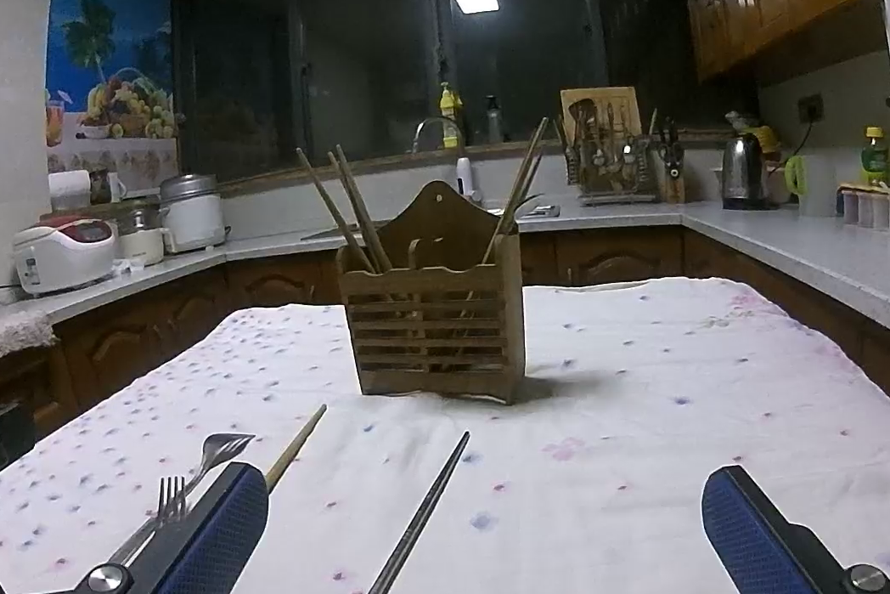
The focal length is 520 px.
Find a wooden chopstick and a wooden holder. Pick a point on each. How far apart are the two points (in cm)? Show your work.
Wooden chopstick: pixel (354, 248), depth ≈ 46.2 cm
Wooden holder: pixel (430, 328), depth ≈ 44.4 cm
Gap in the image plane ≈ 10.1 cm
Depth gap = 46.2 - 44.4 = 1.8 cm
Total distance = sqrt(gap in the image plane^2 + depth gap^2) = sqrt(10.1^2 + 1.8^2) = 10.3 cm
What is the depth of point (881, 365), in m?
0.44
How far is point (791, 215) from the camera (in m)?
1.21
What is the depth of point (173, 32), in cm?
206.7
